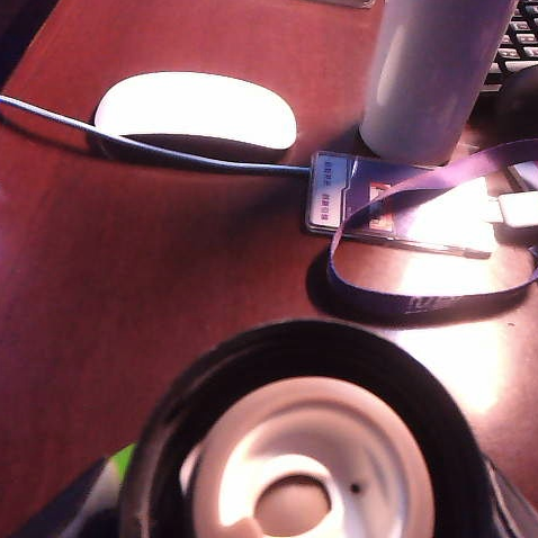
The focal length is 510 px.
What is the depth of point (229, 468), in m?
0.089
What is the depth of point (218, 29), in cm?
38.7
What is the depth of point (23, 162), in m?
0.270
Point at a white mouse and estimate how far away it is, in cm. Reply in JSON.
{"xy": [195, 109], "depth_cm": 29.6}
